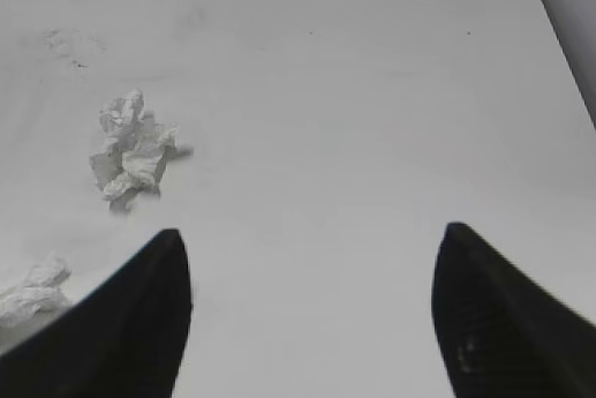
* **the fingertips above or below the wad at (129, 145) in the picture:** below
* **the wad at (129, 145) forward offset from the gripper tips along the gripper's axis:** 23.8 centimetres
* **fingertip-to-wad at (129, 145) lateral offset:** 11.6 centimetres left
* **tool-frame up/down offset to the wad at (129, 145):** 7.3 centimetres down
